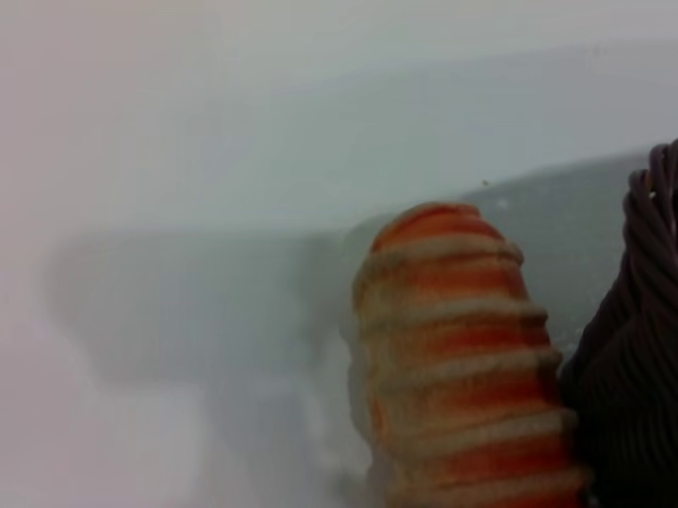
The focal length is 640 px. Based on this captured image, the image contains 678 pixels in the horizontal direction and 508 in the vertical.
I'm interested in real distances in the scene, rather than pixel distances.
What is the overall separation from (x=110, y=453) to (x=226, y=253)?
8.1cm

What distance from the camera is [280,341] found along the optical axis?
0.780ft

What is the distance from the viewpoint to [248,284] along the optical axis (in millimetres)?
244

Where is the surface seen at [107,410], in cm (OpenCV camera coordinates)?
(-7.6, 5.2, 22.0)

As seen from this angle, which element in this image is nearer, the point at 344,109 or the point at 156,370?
the point at 156,370

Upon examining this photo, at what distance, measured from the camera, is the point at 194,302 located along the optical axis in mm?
238

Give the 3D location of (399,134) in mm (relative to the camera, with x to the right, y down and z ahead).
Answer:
(30, -53, 280)

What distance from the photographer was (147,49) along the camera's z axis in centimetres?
27.5

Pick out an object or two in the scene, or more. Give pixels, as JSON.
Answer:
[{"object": "striped bread", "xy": [457, 359]}]

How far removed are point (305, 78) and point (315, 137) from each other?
0.029 metres

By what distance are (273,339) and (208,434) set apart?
1.58 inches

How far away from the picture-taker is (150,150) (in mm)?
258

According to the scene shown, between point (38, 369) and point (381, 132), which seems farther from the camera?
point (381, 132)

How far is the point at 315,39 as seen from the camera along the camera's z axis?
292mm

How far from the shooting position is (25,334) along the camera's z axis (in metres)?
0.225

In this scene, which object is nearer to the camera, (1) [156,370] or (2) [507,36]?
(1) [156,370]

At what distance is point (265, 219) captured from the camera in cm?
25.6

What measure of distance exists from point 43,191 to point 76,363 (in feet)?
0.223
